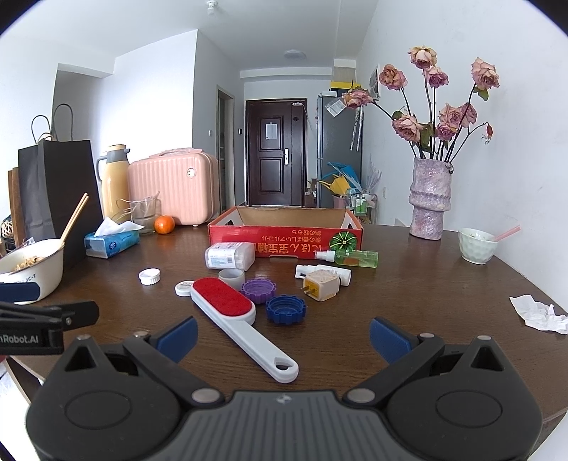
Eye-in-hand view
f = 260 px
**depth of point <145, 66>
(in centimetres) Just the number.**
237.7

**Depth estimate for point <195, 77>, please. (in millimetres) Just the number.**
2481

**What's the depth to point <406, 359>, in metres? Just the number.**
0.070

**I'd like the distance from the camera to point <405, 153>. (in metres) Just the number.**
1.477

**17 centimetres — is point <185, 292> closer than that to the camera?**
no

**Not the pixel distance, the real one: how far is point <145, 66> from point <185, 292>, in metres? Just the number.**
3.573

